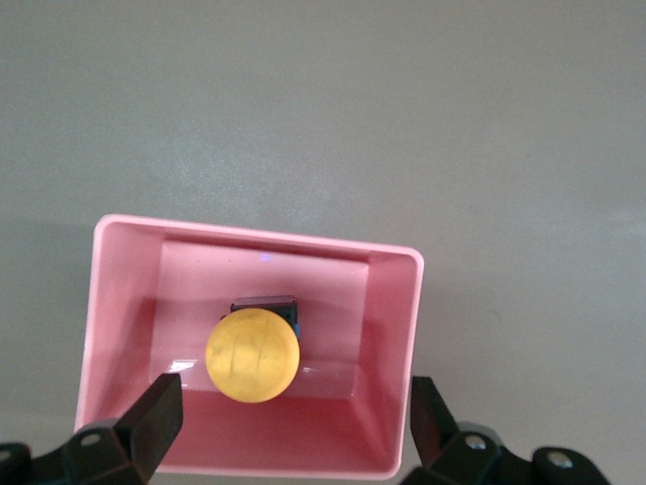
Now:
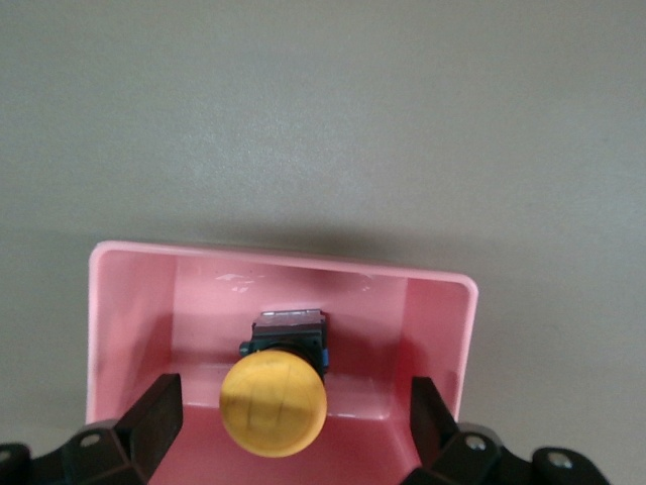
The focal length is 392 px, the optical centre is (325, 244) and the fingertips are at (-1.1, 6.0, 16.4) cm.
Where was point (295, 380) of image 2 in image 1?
[272, 331]
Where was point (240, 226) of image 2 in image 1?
[221, 219]
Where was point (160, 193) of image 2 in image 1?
[149, 190]
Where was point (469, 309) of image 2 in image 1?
[417, 279]
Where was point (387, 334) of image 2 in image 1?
[351, 318]
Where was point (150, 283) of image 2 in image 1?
[141, 263]
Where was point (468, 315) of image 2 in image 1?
[416, 284]
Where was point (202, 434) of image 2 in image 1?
[191, 413]
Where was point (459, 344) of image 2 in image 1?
[410, 308]
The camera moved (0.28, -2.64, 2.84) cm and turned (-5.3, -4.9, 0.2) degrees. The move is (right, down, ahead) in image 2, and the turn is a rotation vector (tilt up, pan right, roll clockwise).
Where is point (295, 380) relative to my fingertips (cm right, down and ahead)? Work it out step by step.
In image 1: (272, 331)
Lens distortion: small
With the camera's turn undone = (272, 331) rotated by (5.3, 4.9, -0.2) degrees = (307, 293)
Shift in y = 293 - 380 = -87 px
Pixels from centre = 293 - 244 = 49 px
Depth = (focal length * move down - pixels from centre * move ahead) / shift = (392 * (-2.64) - 49 * 2.84) / (-87) = (-1034.88 - 139.16) / (-87) = -1174.04 / (-87) = 13.5 cm
Right of the camera = (x - centre x) * depth / focal length = (295 - 325) * 13.5 / 392 = -1.0 cm
Down from the camera = (y - centre y) * depth / focal length = (380 - 244) * 13.5 / 392 = 4.7 cm
Offset = (right, down, depth) - fingertips = (-1.0, 4.7, 13.5) - (-1.1, 6.0, 16.4) = (0.1, -1.3, -2.9) cm
Is that point where the fingertips would close? maybe
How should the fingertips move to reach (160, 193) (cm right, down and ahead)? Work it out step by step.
In image 1: (149, 190)
Lens distortion: small
With the camera's turn undone = (149, 190) rotated by (5.3, 4.9, -0.2) degrees = (185, 155)
Shift in y = 155 - 193 = -38 px
Pixels from centre = 155 - 244 = -89 px
Depth = (focal length * move down - pixels from centre * move ahead) / shift = (392 * (-2.64) - (-89) * 2.84) / (-38) = (-1034.88 - (-252.76)) / (-38) = -782.12 / (-38) = 20.6 cm
Right of the camera = (x - centre x) * depth / focal length = (160 - 325) * 20.6 / 392 = -8.7 cm
Down from the camera = (y - centre y) * depth / focal length = (193 - 244) * 20.6 / 392 = -2.7 cm
Offset = (right, down, depth) - fingertips = (-8.7, -2.7, 20.6) - (-1.1, 6.0, 16.4) = (-7.6, -8.7, 4.2) cm
Is that point where the fingertips would close? no
